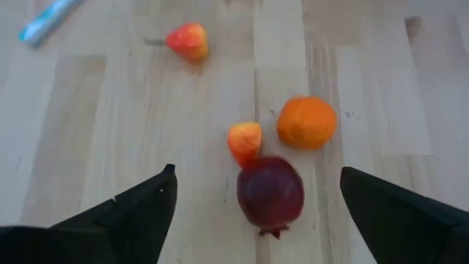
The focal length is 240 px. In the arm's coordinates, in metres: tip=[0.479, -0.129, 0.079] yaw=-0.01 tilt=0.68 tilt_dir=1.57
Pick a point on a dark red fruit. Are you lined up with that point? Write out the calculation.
Dark red fruit: pixel (270, 194)
Going straight down, the gripper lands at: (253, 185)
Gap right in the image ~ 0.010 m
Gap up in the image ~ -0.006 m
Image right, in the arm's axes = (cos(yaw), sin(yaw)) = (cos(-0.01), sin(-0.01)) = (1.000, -0.010)
Image up, in the arm's axes = (-sin(yaw), cos(yaw)) = (0.010, 1.000)
Move = gap right * image right + gap up * image up = 0.010 * (1.000, -0.010) + (-0.006) * (0.010, 1.000) = (0.010, -0.006) m
Goal = tip + move = (0.479, -0.129) + (0.010, -0.006) = (0.489, -0.135) m
Distance to move = sqrt(0.010**2 + (-0.006)**2) = 0.012 m
Lined up (within 0.02 m)? 0.012 < 0.02, so yes
